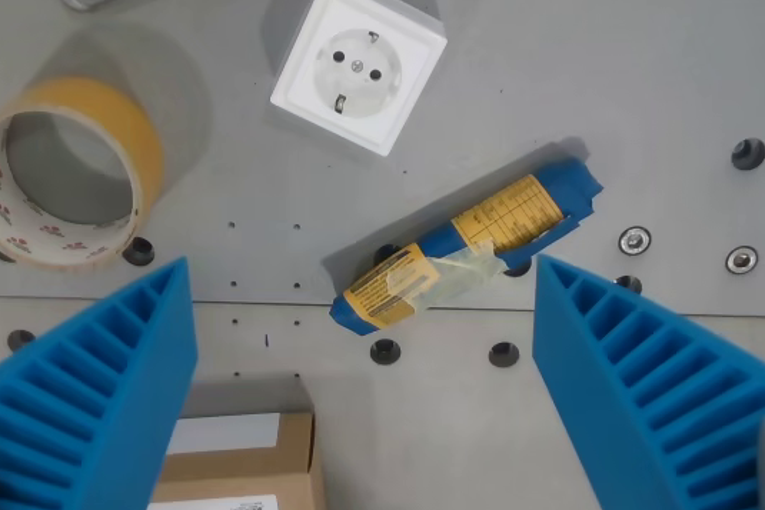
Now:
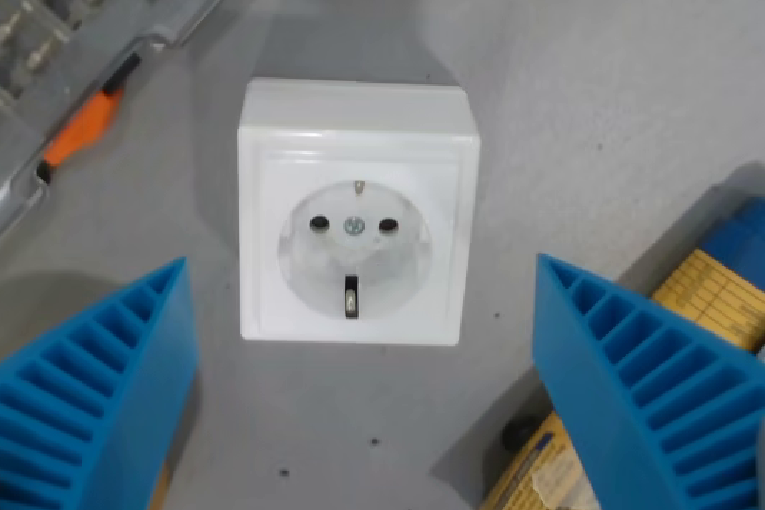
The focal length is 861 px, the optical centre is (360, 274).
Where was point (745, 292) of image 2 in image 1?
[546, 200]
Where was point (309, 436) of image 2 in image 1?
[259, 205]
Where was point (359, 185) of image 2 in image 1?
[375, 37]
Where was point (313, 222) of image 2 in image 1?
[335, 54]
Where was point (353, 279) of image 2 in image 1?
[343, 97]
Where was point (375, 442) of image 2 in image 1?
[297, 227]
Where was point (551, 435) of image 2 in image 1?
[408, 252]
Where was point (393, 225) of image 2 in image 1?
[378, 75]
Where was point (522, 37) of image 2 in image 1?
[484, 8]
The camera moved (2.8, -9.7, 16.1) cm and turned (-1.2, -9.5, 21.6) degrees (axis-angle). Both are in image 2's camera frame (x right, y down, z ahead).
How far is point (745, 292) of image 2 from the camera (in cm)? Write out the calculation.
Same point in image 1: (546, 200)
Lens distortion: small
Corrected for the turn = (546, 200) rotated by (1.2, 9.5, -21.6) degrees = (653, 84)
Parallax in y = 84 − 292 = -208 px
Pixels from centre = 84 − 274 = -190 px
Depth = (focal length × move down − pixels from centre × move ahead) / parallax = (861 × (-9.7) − (-190) × 16.1) / (-208) = (-8351.7 − (-3059)) / (-208) = -5292.7 / (-208) = 25.4 cm
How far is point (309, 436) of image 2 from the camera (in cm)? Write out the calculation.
Same point in image 1: (259, 205)
Lens distortion: small
Corrected for the turn = (259, 205) rotated by (1.2, 9.5, -21.6) degrees = (377, 203)
Parallax in y = 203 − 436 = -233 px
Pixels from centre = 203 − 274 = -71 px
Depth = (focal length × move down − pixels from centre × move ahead) / parallax = (861 × (-9.7) − (-71) × 16.1) / (-233) = (-8351.7 − (-1143.1)) / (-233) = -7208.6 / (-233) = 30.9 cm
